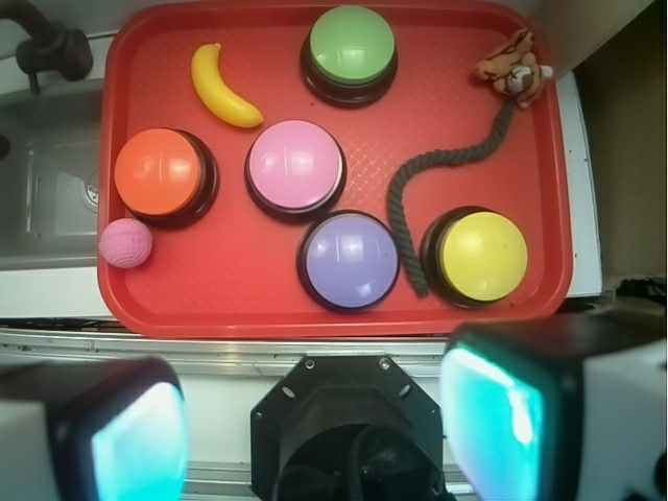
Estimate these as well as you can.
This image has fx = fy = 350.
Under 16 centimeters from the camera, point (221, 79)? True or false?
False
